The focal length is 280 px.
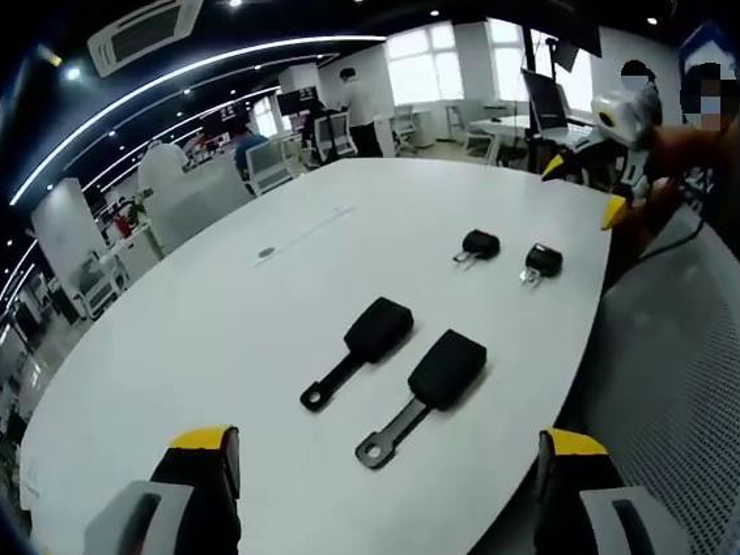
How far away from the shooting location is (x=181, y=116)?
454.0 centimetres

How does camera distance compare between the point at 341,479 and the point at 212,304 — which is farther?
the point at 212,304

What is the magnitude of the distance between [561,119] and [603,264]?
0.819 m

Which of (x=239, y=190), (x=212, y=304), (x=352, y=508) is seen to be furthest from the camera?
(x=239, y=190)

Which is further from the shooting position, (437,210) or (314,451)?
(437,210)

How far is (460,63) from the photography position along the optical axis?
3372mm

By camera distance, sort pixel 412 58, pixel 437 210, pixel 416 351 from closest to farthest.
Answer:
1. pixel 416 351
2. pixel 437 210
3. pixel 412 58

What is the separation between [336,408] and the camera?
263 millimetres

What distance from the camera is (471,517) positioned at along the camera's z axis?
0.149 m

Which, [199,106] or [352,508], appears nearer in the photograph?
[352,508]

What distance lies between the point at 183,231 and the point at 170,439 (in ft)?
3.147

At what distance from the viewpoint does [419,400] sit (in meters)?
0.244

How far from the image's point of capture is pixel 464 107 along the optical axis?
3.396 metres

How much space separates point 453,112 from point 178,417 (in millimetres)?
4987

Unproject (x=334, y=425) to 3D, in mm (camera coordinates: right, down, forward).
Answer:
(-38, 147, 248)

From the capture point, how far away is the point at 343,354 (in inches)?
12.57

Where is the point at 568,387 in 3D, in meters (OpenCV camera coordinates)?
(0.202, 0.110, 0.214)

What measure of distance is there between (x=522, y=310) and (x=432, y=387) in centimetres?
16.6

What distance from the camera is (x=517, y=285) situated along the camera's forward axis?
1.132 ft

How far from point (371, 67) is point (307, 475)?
6.001 meters

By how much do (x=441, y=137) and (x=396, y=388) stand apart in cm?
496.4

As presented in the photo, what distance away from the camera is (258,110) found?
5.348 metres

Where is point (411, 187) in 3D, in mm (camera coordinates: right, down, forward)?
(109, -244, 715)
